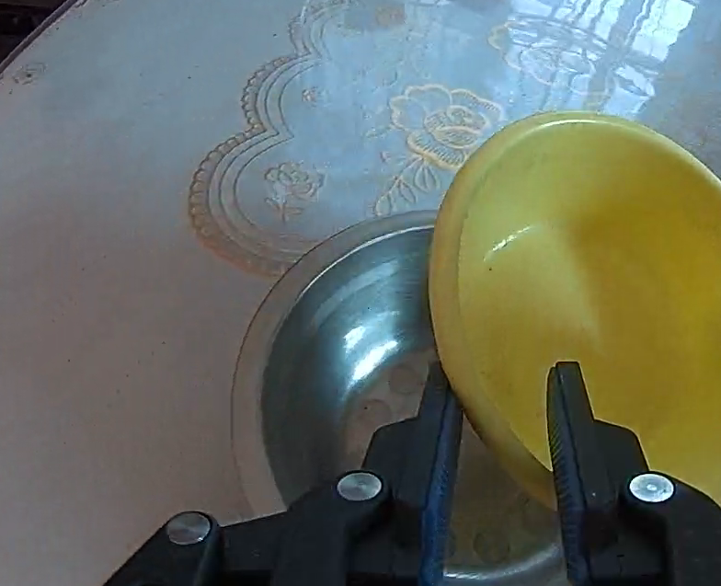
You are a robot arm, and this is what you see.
How far back from the lens is the glossy floral-patterned worktop at pixel (582, 19)? [centimetres] Just the number.
47.9
How far back from the lens is the spot at (487, 198)? [centimetres] Just the number.
14.3
How far back from the lens is the spot at (585, 5)? [centimetres] Just the number.
50.3
How far back from the lens is the spot at (578, 94)? [centimetres] Just the number.
39.7
How far back from the lens is the spot at (69, 495)? [centimetres] Just the number.
20.0
How far back from the lens is the spot at (63, 331)? [centimetres] Just the number.
24.0
